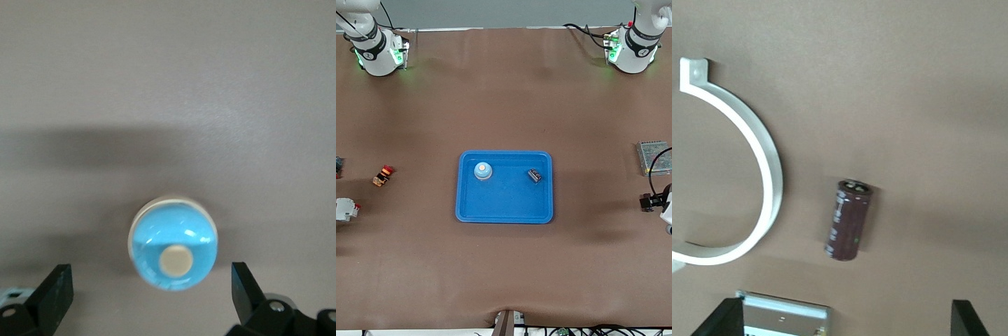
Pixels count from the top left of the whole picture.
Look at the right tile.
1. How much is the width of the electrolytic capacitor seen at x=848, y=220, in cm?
2.5
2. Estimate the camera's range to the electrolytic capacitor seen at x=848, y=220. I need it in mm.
279
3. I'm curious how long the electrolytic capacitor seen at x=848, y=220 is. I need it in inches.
2.6
